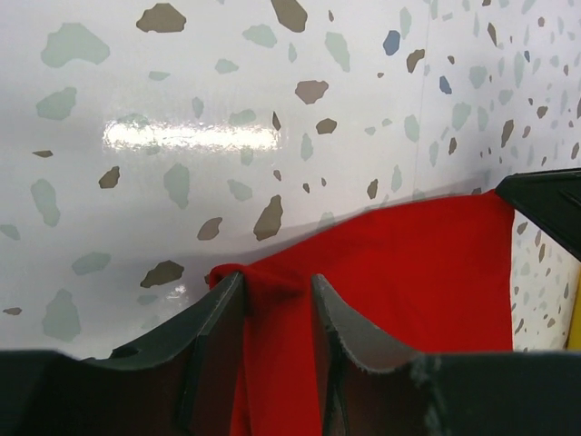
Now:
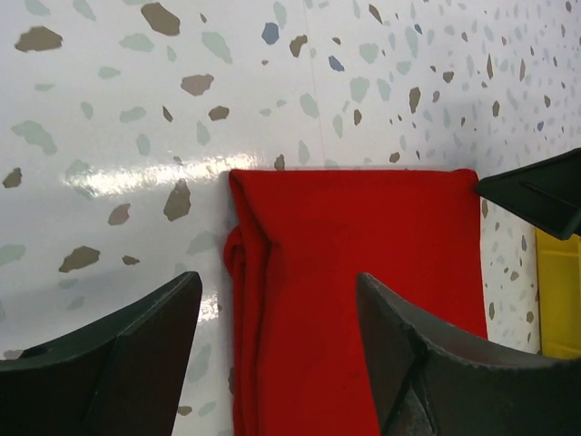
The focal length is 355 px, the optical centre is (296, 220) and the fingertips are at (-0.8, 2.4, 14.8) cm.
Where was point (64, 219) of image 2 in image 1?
[154, 229]
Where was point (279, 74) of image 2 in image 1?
[390, 89]
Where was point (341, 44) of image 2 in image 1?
[454, 64]
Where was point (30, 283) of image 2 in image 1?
[109, 297]
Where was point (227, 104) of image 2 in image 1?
[336, 117]
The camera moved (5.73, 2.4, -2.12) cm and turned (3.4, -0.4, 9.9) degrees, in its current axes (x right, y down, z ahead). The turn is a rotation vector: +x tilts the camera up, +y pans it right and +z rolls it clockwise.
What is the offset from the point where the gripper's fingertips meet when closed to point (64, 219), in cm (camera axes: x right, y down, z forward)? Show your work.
In image 1: (154, 229)
Lens distortion: small
Corrected for the turn = (154, 229) rotated by (-3.4, 0.4, -9.9) degrees = (162, 274)
Shift in x = 162 - 64 = 98 px
Pixels from centre = 162 - 296 = -134 px
Depth = (focal length * move right - pixels from centre * move ahead) / shift = (355 * 5.73 - (-134) * (-2.12)) / 98 = (2034.15 - 284.08) / 98 = 1750.07 / 98 = 17.9 cm
Right of the camera: about -11.9 cm
Down from the camera: about -0.1 cm
From the fingertips = (right, down, depth) - fingertips = (-11.9, -0.1, 17.9) - (-0.8, 2.4, 14.8) = (-11.1, -2.5, 3.1) cm
Between the fingers? no
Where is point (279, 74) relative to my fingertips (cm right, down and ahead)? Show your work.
In image 1: (390, 89)
Lens distortion: small
Corrected for the turn = (390, 89) rotated by (-3.4, 0.4, -9.9) degrees = (369, 98)
Shift in x = 369 - 279 = 90 px
Pixels from centre = 369 - 296 = 73 px
Depth = (focal length * move right - pixels from centre * move ahead) / shift = (355 * 5.73 - 73 * (-2.12)) / 90 = (2034.15 - (-154.76)) / 90 = 2188.91 / 90 = 24.3 cm
Right of the camera: about -1.2 cm
Down from the camera: about -10.1 cm
From the fingertips = (right, down, depth) - fingertips = (-1.2, -10.1, 24.3) - (-0.8, 2.4, 14.8) = (-0.4, -12.5, 9.5) cm
Between the fingers? no
